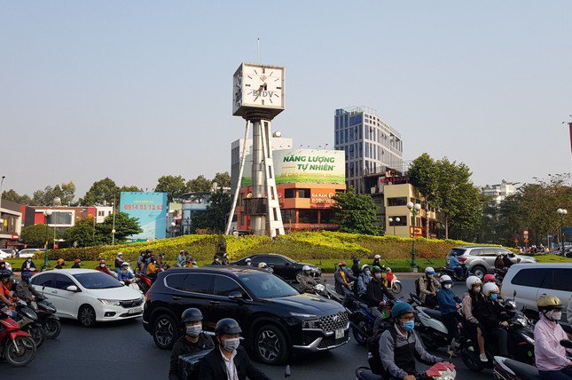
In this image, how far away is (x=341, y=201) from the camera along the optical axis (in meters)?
66.1

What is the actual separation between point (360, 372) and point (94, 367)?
5.79 m

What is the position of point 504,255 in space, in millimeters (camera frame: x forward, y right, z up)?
(23297, 10775, -3220)

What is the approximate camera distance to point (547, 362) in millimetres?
5289

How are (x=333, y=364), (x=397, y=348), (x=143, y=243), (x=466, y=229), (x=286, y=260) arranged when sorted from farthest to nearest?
(x=466, y=229)
(x=143, y=243)
(x=286, y=260)
(x=333, y=364)
(x=397, y=348)

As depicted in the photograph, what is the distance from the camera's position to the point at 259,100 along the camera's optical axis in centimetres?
4781

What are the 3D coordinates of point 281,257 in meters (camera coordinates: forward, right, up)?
(24.55, -0.23, -3.48)

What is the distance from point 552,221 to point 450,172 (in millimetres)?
14942

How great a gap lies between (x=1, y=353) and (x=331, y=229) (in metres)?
63.3

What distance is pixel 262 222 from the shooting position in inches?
1881

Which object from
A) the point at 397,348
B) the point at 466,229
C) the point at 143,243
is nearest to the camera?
the point at 397,348

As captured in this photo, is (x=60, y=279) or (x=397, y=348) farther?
(x=60, y=279)

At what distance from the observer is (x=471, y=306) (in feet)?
27.0

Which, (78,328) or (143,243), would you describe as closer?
(78,328)

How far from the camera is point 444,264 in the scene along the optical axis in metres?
32.8

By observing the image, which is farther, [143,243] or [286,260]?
[143,243]

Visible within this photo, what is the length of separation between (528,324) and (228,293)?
552cm

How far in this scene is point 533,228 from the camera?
60.4 meters

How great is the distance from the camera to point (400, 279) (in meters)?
27.2

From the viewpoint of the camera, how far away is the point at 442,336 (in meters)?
9.34

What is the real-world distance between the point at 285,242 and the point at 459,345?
30276 mm

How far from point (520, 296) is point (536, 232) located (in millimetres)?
57487

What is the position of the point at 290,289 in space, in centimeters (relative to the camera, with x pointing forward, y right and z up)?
(996, 9, -211)
